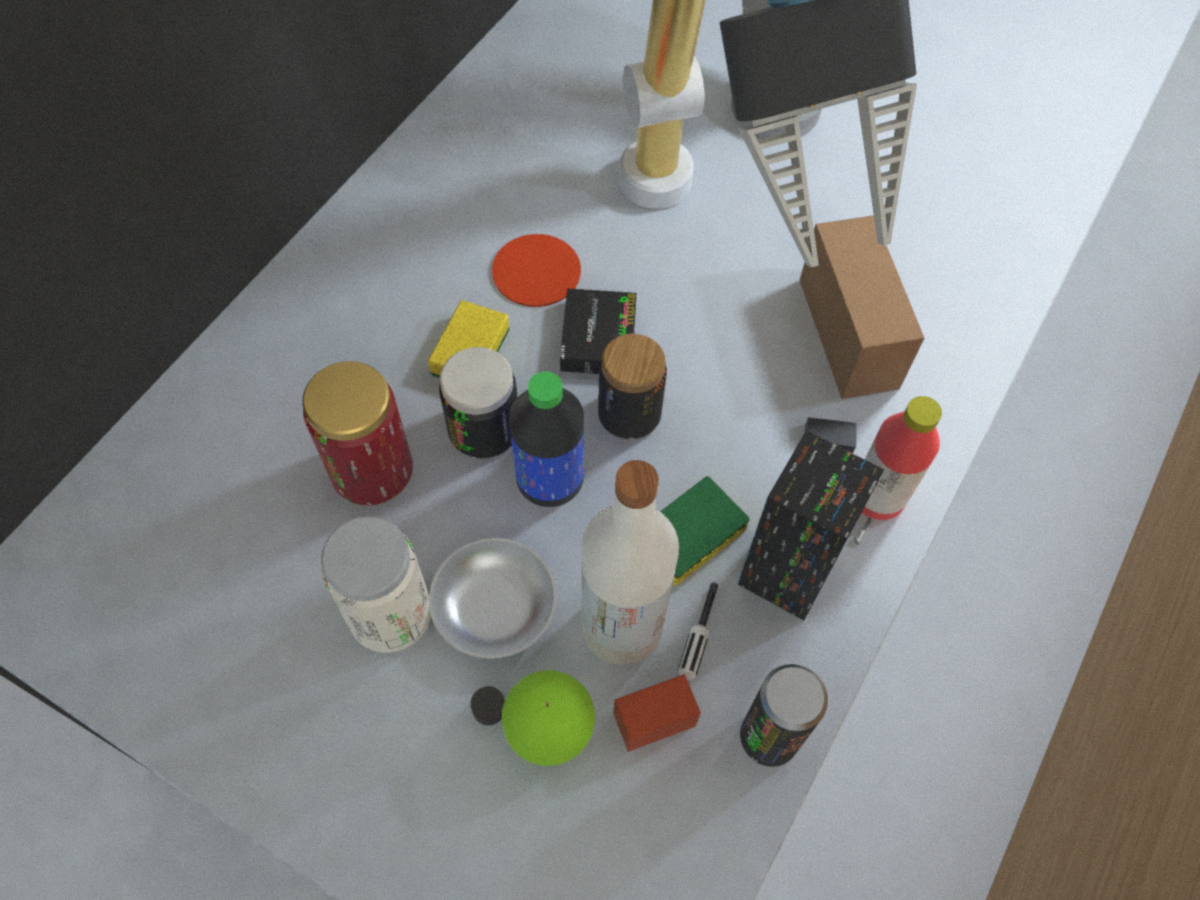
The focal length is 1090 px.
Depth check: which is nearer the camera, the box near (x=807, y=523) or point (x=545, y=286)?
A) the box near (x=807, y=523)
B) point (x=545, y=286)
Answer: A) the box near (x=807, y=523)
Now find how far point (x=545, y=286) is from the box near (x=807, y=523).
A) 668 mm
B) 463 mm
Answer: B) 463 mm
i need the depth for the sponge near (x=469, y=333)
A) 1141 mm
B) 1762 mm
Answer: A) 1141 mm
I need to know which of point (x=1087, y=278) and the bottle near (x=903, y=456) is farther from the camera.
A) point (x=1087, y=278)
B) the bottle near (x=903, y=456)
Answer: A) point (x=1087, y=278)
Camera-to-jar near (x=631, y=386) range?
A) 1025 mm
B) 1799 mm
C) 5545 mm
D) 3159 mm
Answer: A) 1025 mm
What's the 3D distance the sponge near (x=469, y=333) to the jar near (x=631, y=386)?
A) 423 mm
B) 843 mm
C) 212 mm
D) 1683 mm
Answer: C) 212 mm
